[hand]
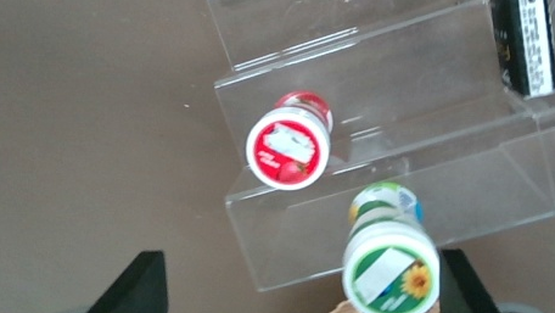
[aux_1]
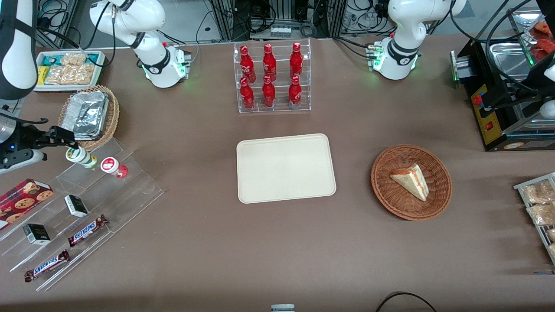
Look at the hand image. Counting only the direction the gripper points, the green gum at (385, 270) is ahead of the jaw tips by nine centimetres.
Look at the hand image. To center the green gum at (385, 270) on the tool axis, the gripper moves four centimetres to the right and six centimetres down.
